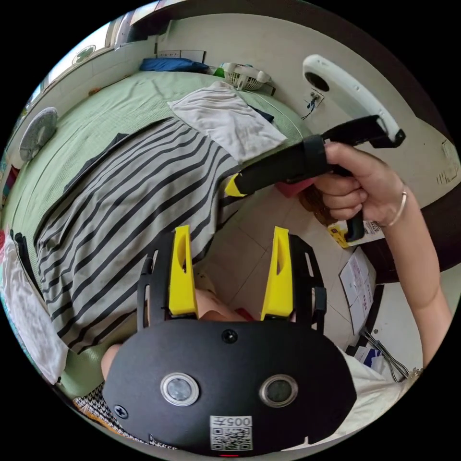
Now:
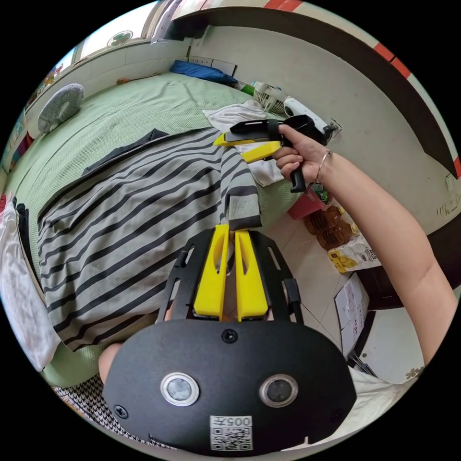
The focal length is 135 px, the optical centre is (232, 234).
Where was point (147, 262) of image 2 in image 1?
[122, 263]
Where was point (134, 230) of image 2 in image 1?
[106, 234]
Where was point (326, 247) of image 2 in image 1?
[325, 223]
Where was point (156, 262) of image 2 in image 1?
[129, 261]
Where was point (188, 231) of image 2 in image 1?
[153, 225]
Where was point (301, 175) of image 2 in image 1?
moved
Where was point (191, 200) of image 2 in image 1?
[153, 194]
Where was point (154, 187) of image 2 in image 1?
[118, 188]
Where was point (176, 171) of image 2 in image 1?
[139, 168]
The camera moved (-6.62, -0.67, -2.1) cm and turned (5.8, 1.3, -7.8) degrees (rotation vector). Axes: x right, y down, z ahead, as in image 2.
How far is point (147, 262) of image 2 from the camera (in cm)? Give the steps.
In image 1: (122, 263)
Lens distortion: too large to triangulate
Estimated depth ≈ 20.5 cm
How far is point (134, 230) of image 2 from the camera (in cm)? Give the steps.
In image 1: (106, 234)
Lens distortion: too large to triangulate
Estimated depth ≈ 21.0 cm
